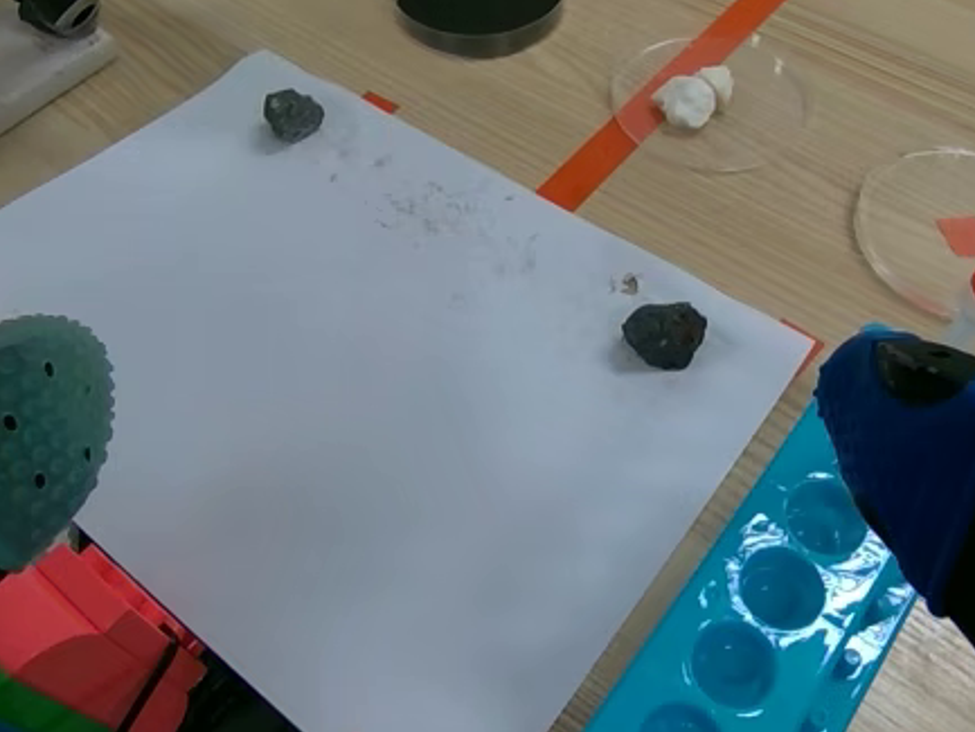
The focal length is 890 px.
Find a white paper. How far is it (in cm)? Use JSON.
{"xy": [336, 393], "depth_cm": 32.3}
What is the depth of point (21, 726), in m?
0.246
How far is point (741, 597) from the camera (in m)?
0.251
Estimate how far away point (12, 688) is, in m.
0.241
